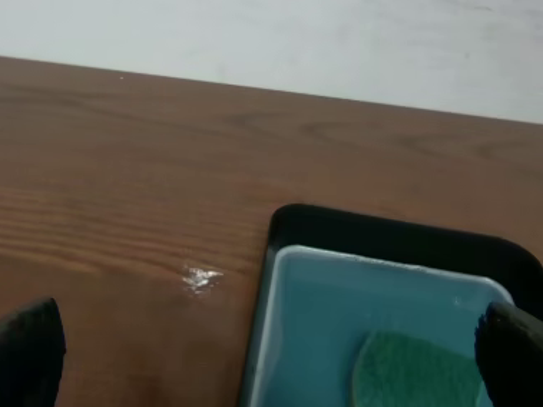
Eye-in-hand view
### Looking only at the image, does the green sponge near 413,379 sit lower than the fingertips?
yes

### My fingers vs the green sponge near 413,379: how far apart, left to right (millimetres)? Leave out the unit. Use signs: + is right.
75

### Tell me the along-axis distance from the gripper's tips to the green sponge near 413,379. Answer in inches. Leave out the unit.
3.8

